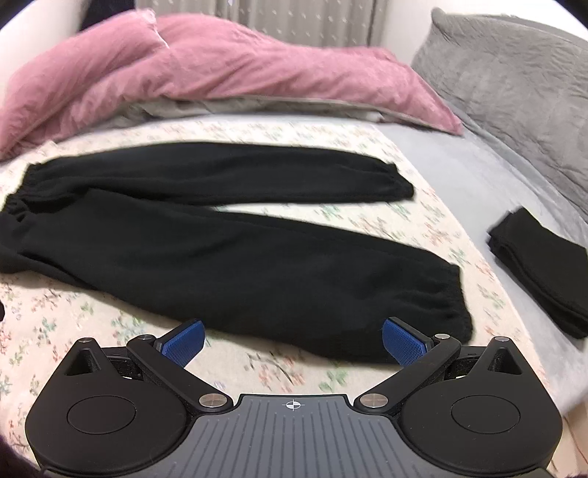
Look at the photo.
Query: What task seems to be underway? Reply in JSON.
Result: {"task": "folding laundry"}
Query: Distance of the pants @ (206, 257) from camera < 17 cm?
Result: No.
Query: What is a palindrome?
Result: A palindrome is a word or phrase that reads the same forwards and backwards.
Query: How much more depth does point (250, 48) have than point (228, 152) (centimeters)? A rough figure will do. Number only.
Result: 16
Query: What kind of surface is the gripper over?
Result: A bed with a floral sheet
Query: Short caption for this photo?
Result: Gripper above dark clothing on a bed
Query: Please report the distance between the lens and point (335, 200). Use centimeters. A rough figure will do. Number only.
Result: 42
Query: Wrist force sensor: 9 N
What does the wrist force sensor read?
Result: The wrist force sensor reads 9 N.
